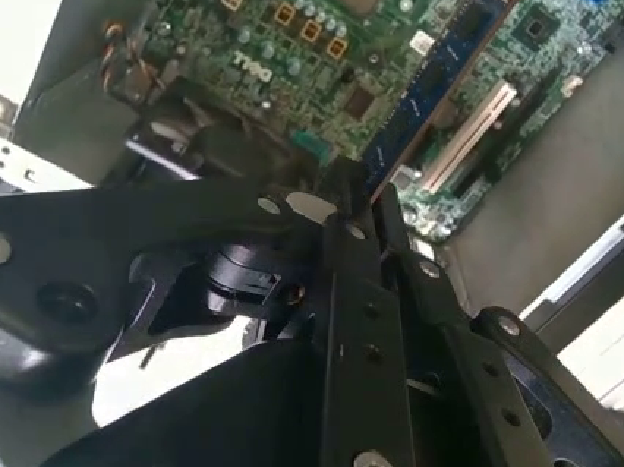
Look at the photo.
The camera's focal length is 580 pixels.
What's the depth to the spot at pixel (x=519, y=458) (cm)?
7.2 cm
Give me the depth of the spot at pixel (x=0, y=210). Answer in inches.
3.1 in
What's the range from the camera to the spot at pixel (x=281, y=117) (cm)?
38.2 cm
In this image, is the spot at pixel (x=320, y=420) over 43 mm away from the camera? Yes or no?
yes
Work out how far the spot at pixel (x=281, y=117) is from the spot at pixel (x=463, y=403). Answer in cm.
31.9 cm
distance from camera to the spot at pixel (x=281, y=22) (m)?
0.342 m
